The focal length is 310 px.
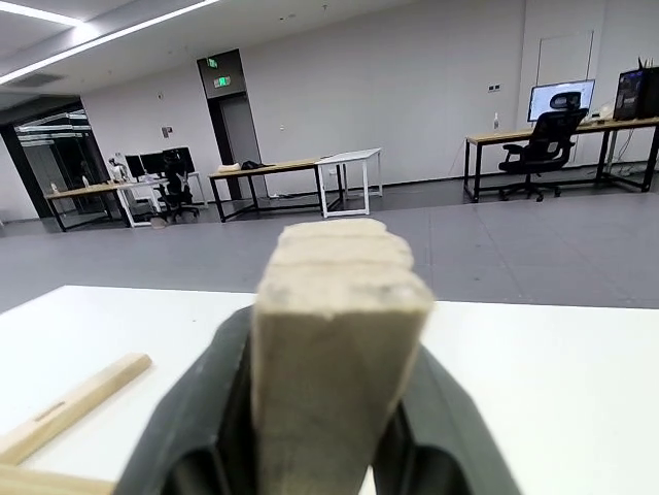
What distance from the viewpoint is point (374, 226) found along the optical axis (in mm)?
86

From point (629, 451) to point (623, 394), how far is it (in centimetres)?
5.3

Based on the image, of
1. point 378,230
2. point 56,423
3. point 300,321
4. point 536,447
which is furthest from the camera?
point 56,423

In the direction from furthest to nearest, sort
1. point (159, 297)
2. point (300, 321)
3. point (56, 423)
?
point (159, 297) → point (56, 423) → point (300, 321)

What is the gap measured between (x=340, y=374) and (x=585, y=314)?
398 mm

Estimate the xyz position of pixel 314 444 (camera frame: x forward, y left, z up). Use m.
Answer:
(0.064, 0.002, -0.035)

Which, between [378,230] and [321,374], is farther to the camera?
[378,230]

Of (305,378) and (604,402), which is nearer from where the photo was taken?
(305,378)

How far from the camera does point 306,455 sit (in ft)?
0.213

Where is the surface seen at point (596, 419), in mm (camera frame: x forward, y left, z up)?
(240, -210, -114)

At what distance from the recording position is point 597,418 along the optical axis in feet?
0.789

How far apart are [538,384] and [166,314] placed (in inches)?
18.92

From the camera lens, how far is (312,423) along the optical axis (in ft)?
0.202

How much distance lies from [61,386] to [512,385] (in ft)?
1.610

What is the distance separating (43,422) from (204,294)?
0.831ft

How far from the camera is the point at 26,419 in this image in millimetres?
328

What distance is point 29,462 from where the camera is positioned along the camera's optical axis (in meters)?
0.279

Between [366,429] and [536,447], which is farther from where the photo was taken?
[536,447]

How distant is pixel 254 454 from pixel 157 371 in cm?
35.9

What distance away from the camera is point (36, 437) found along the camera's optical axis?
0.298 m

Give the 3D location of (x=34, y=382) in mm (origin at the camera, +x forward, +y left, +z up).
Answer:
(386, 364, -138)

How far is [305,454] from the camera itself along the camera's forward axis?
6.5cm

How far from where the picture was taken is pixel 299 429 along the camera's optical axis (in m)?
0.062
